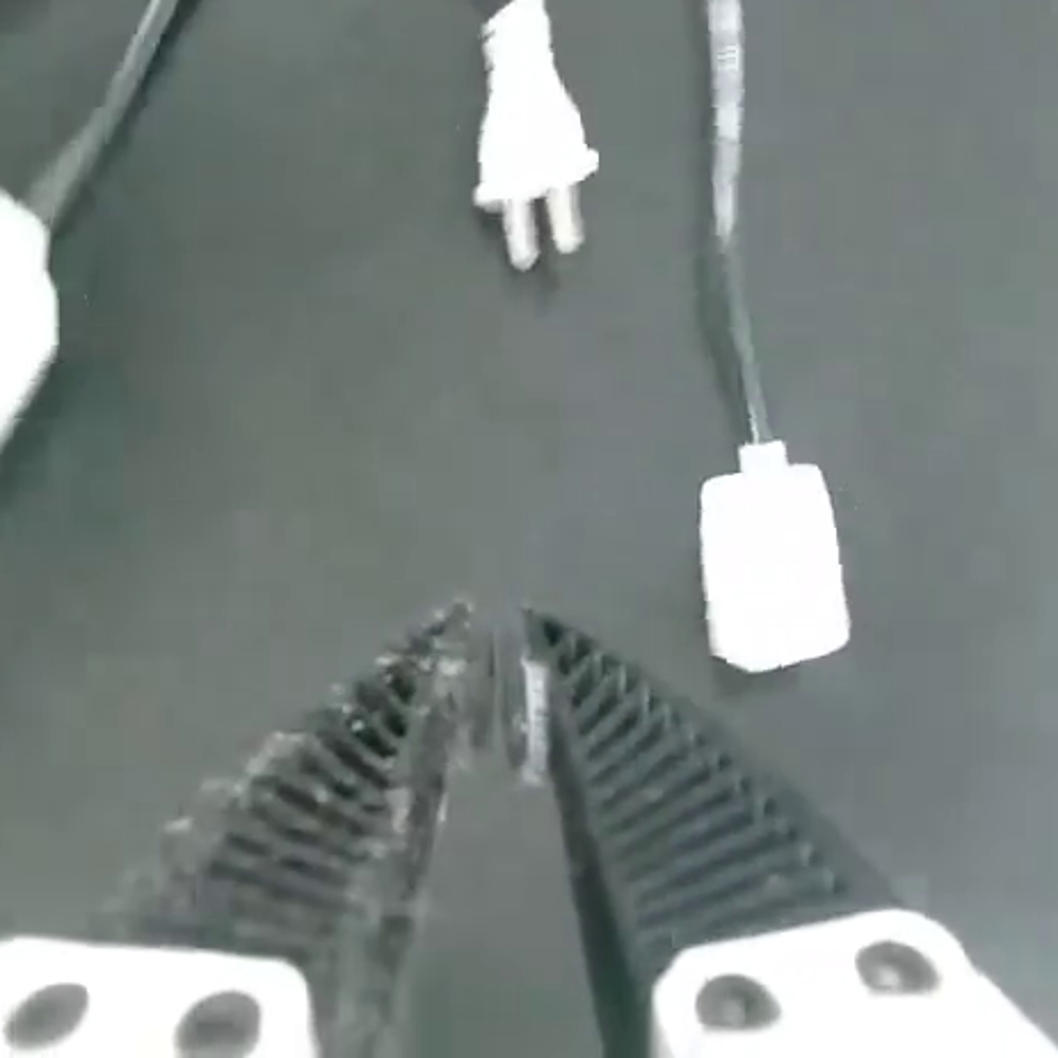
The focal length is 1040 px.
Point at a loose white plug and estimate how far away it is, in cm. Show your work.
Pixel: (533, 117)
Edge pixels: (479, 129), (584, 135)
Span in pixels = sqrt((584 - 479)^2 + (135 - 129)^2) = 105 px
Physical span: about 2.4 cm
Depth = focal length * physical span / span in pixels = 1040 * 2.4 / 105 = 23.8 cm
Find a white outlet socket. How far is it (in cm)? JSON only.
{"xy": [775, 560], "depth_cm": 27.2}
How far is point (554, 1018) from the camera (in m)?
0.281
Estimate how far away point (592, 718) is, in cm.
11.4
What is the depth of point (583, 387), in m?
0.257
